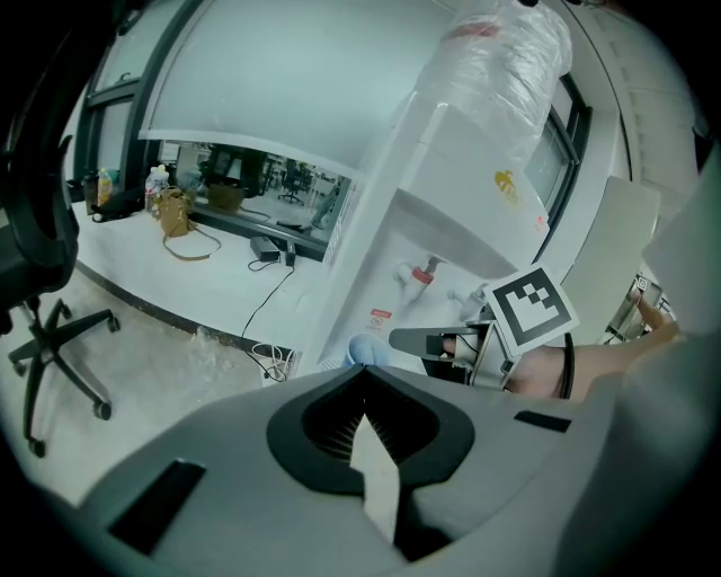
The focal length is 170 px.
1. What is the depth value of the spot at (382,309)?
Its depth is about 0.263 m.
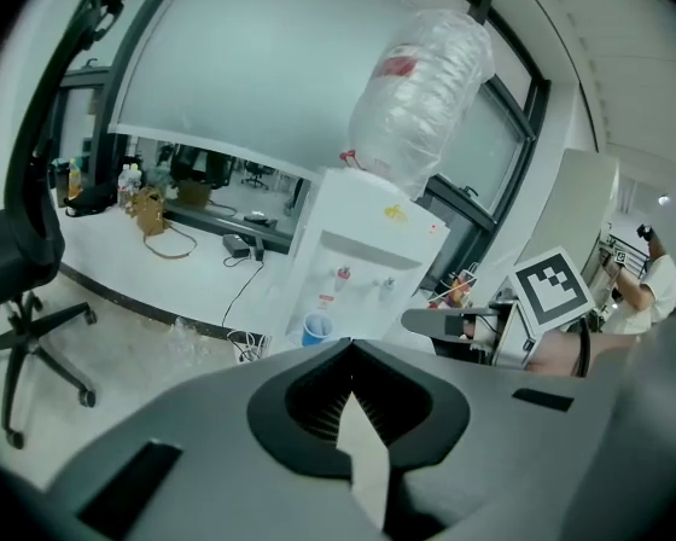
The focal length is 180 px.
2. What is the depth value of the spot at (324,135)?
Its depth is about 0.737 m.
